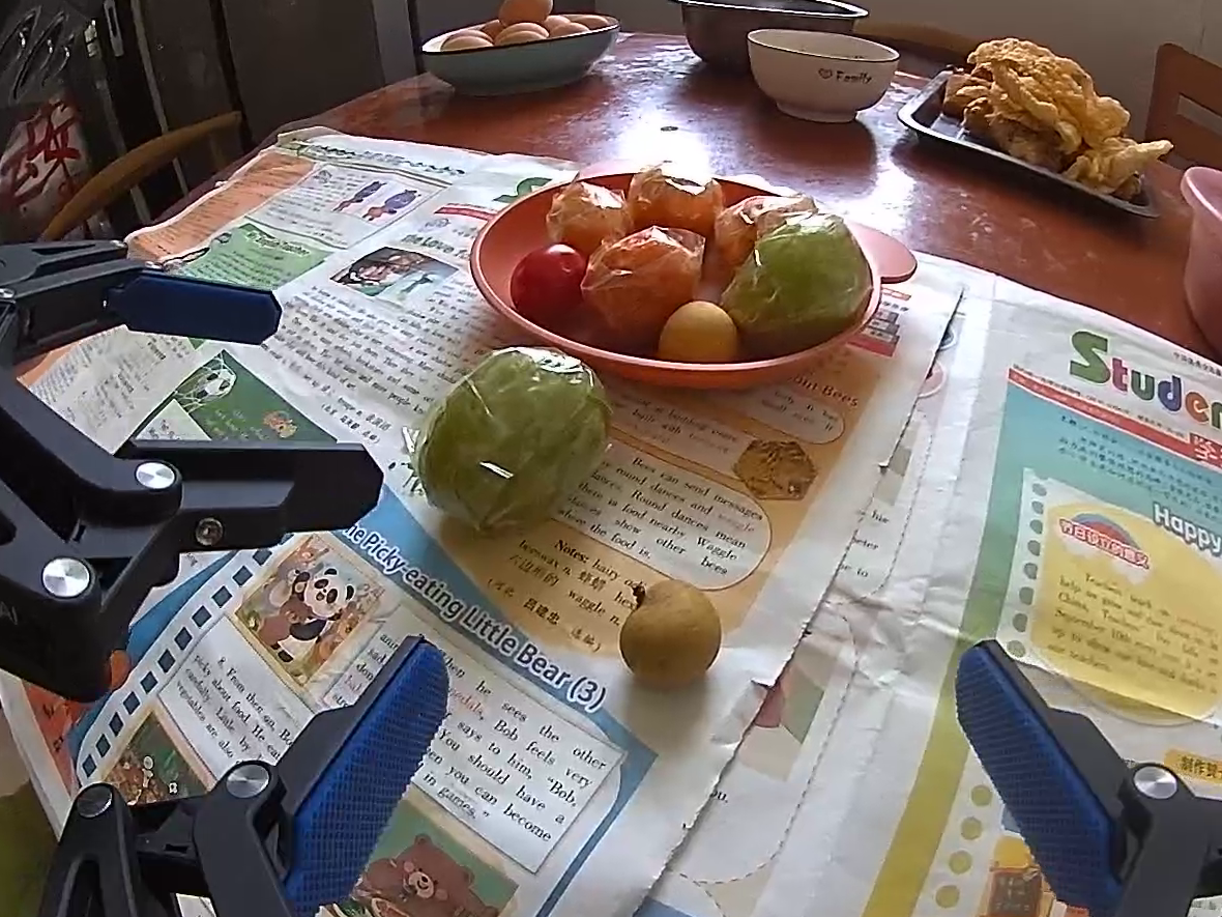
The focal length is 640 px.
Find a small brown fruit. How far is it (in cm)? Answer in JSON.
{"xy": [669, 632], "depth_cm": 13.4}
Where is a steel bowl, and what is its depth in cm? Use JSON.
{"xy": [765, 19], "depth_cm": 43.1}
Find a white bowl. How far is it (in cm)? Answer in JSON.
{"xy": [821, 70], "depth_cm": 36.5}
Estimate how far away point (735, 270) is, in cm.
22.3
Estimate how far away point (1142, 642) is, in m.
0.150
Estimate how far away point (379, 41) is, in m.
0.680
